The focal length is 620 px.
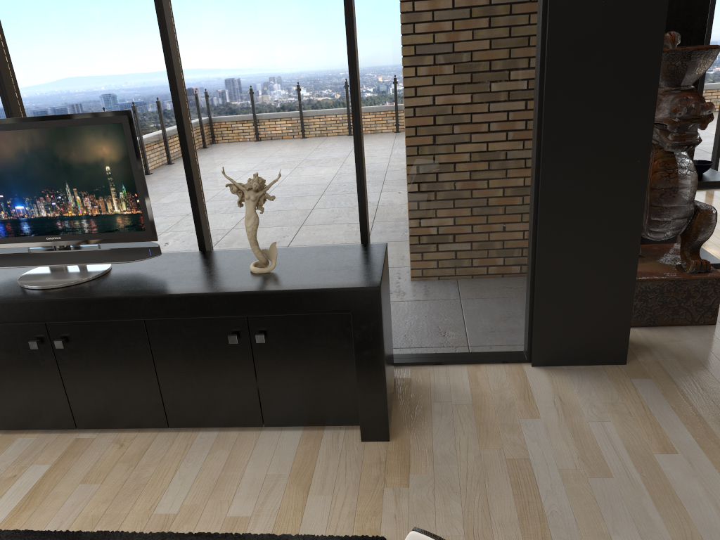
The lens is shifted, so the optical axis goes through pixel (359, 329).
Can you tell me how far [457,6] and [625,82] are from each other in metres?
0.81

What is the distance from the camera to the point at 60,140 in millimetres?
2654

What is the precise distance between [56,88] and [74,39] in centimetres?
26

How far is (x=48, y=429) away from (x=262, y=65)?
6.65 feet

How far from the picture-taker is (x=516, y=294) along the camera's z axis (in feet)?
10.7

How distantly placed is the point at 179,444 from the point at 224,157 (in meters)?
1.42

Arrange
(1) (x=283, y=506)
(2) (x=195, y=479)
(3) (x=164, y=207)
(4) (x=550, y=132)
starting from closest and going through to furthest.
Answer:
(1) (x=283, y=506) → (2) (x=195, y=479) → (4) (x=550, y=132) → (3) (x=164, y=207)

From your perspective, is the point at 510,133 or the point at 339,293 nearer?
the point at 339,293

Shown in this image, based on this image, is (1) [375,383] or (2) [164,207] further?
(2) [164,207]

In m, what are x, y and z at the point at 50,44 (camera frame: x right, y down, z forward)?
(-1.48, -1.36, 2.96)

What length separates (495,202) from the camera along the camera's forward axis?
3088 mm

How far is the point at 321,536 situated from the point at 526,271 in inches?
68.9

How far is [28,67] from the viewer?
3011mm

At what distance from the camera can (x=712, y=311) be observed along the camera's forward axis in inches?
142

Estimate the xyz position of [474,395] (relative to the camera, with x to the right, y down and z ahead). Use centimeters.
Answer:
(57, 33, 309)

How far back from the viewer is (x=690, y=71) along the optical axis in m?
3.28

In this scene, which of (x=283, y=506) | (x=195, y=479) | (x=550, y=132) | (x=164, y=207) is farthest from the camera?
(x=164, y=207)

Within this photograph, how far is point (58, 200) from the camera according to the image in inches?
109

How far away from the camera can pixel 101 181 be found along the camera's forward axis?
107 inches

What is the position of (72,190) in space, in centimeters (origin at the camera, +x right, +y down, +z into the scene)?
(-127, -61, 274)

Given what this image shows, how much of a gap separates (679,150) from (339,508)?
2661mm

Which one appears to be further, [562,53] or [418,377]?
[418,377]

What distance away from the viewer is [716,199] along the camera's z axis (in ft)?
20.7
